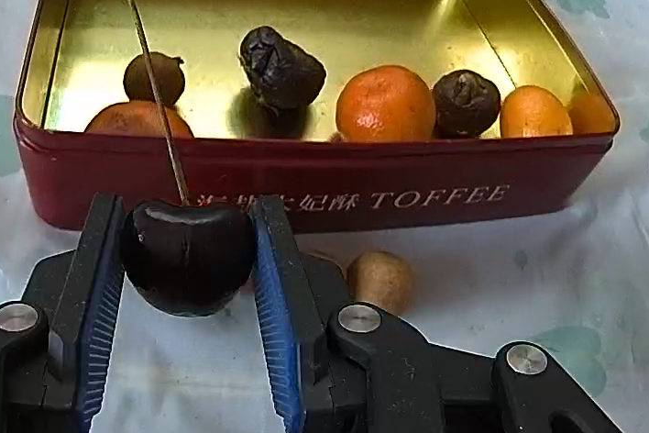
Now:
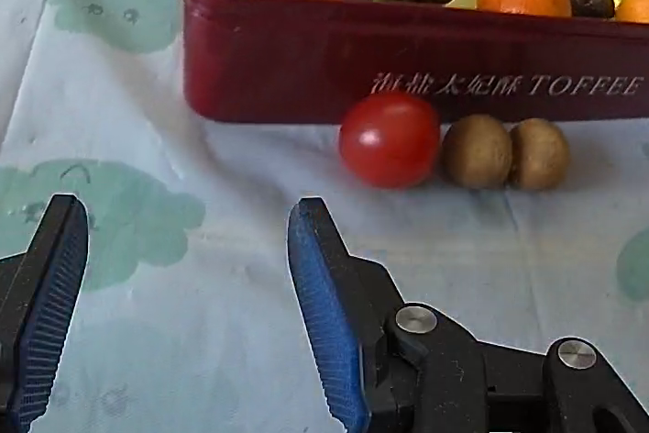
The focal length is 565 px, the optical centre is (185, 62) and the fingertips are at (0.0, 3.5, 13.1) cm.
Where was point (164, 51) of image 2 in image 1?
[16, 175]
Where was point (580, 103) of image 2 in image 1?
[438, 211]
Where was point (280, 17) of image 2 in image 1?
[104, 153]
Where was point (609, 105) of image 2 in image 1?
[475, 210]
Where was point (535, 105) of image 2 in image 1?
[386, 222]
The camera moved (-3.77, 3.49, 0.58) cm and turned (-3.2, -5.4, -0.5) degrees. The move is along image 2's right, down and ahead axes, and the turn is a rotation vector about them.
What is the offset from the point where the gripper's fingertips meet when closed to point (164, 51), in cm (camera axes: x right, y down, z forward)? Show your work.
In image 1: (16, 175)
Lens distortion: too large to triangulate
Depth by eye ≈ 20.9 cm
Right of the camera = (x − centre x) × depth ÷ focal length = (164 − 185) × 20.9 ÷ 565 = -0.8 cm
Down from the camera = (y − centre y) × depth ÷ focal length = (51 − 62) × 20.9 ÷ 565 = -0.4 cm
Offset = (right, down, depth) − fingertips = (-0.8, -0.4, 20.9) − (0.0, 3.5, 13.1) = (-0.8, -3.9, 7.8) cm
Is that point where the fingertips would close? no
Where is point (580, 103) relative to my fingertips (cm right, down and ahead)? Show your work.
In image 1: (438, 211)
Lens distortion: too large to triangulate
Depth by eye ≈ 17.8 cm
Right of the camera ≈ 15.2 cm
Down from the camera ≈ 1.5 cm
Offset = (right, down, depth) − fingertips = (15.2, 1.5, 17.8) − (0.0, 3.5, 13.1) = (15.2, -2.0, 4.7) cm
Is that point where the fingertips would close? no
